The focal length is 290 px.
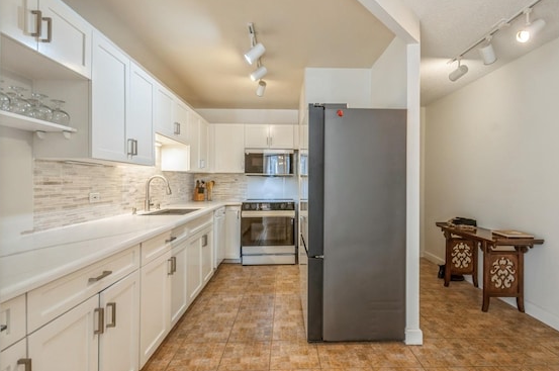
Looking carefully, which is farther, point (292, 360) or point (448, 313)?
point (448, 313)

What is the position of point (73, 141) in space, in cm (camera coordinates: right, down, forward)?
(-119, -26, 173)

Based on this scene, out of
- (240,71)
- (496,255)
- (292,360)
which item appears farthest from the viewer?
(240,71)

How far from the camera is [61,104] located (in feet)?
5.72

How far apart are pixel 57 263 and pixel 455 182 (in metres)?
4.07

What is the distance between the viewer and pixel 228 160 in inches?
180

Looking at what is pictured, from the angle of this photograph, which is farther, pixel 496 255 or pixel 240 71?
pixel 240 71

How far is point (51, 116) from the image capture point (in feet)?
5.36

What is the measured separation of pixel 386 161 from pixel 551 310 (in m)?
1.95

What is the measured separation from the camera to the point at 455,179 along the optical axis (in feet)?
12.1

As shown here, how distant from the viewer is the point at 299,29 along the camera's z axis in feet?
7.87

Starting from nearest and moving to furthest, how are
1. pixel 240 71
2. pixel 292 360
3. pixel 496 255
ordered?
pixel 292 360
pixel 496 255
pixel 240 71

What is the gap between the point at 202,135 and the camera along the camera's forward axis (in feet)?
13.6

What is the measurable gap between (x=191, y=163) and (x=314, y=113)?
1.99 meters

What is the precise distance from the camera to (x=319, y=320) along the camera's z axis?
2.22 meters

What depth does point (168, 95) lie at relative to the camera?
9.56 ft

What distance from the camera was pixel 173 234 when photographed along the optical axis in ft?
7.40

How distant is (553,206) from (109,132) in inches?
136

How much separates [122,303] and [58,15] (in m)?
1.49

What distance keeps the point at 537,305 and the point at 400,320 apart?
1420 mm

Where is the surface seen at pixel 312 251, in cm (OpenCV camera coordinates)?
(26, 51, 225)

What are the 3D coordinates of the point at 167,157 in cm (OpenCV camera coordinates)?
(-130, -33, 345)
